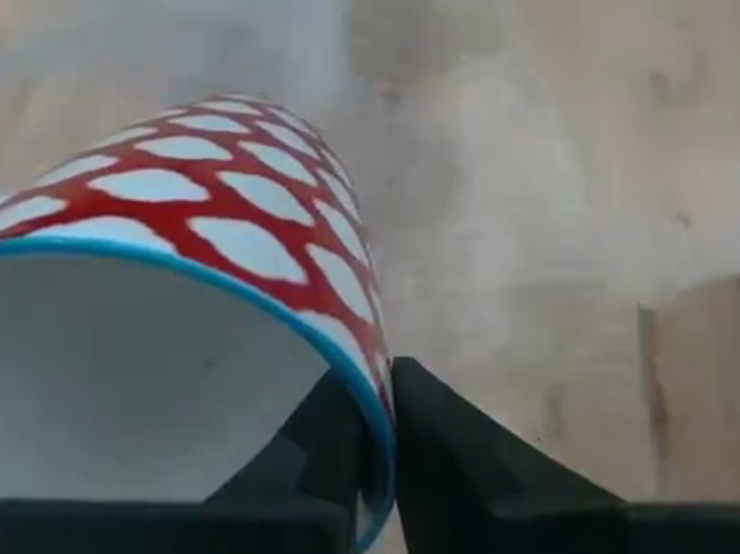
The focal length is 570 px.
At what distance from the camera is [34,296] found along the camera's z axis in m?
0.110

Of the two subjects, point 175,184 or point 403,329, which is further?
point 403,329

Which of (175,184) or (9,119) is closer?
(175,184)

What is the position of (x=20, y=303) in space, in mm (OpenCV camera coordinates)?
(-71, 5, 108)

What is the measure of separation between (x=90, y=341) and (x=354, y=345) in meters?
0.072

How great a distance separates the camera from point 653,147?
0.334m

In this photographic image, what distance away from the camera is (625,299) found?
0.287m

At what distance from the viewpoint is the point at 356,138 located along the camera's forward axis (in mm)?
269

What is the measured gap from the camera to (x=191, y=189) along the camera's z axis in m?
0.086

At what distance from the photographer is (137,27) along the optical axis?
25.1cm

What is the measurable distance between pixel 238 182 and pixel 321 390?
37 millimetres

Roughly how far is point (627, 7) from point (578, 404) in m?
0.264

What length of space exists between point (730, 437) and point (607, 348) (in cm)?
7.1

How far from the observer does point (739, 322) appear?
30.6 cm

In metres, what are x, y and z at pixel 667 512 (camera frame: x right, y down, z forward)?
(0.018, 0.014, 0.036)

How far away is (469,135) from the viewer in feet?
0.959

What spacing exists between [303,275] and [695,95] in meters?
0.365

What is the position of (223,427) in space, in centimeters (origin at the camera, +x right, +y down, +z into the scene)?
(-3.4, 3.5, 12.7)

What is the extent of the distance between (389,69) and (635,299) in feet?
0.549

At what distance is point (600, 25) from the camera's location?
1.176 ft

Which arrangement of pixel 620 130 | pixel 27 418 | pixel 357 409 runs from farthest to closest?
pixel 620 130, pixel 27 418, pixel 357 409

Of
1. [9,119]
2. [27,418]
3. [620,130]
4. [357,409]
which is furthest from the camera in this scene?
[620,130]
